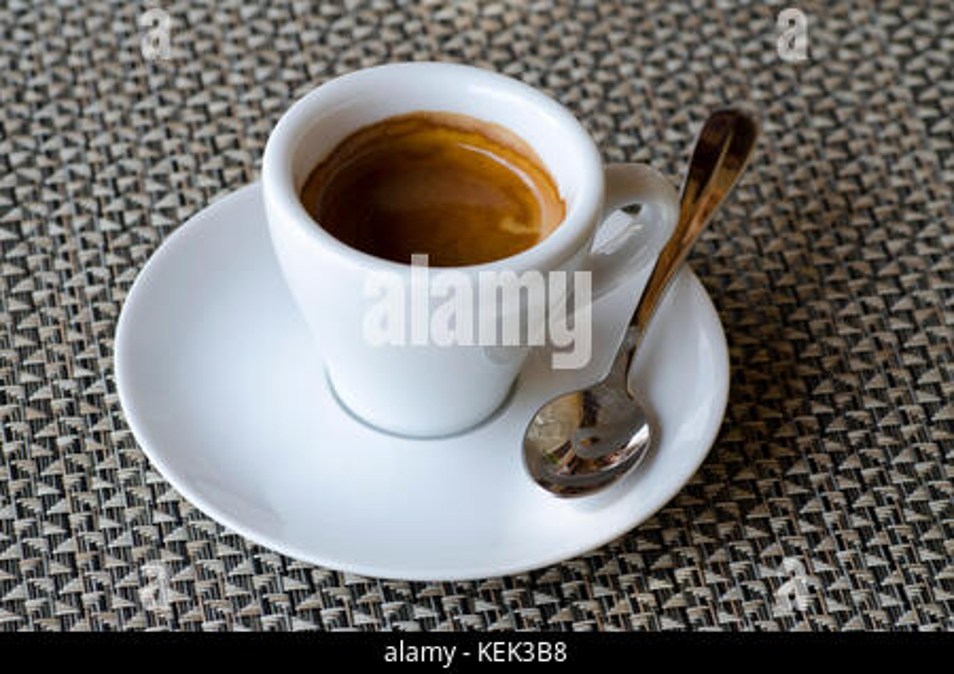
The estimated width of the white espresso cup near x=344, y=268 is 6.5cm.
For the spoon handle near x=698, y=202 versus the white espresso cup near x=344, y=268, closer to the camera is the white espresso cup.
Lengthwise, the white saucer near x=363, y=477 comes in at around 11.2cm.
